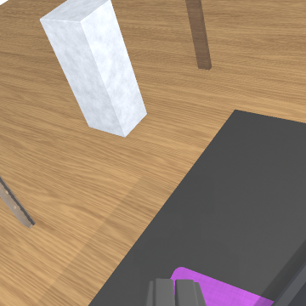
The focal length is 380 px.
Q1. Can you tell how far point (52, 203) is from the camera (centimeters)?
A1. 194.9 centimeters

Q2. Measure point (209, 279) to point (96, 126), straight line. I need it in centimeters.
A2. 183.1 centimeters

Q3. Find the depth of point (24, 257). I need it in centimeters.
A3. 173.7 centimeters

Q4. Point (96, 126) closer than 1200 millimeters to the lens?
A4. nope

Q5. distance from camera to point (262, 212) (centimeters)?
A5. 61.3 centimeters

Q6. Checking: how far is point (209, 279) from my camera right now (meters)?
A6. 0.551 meters

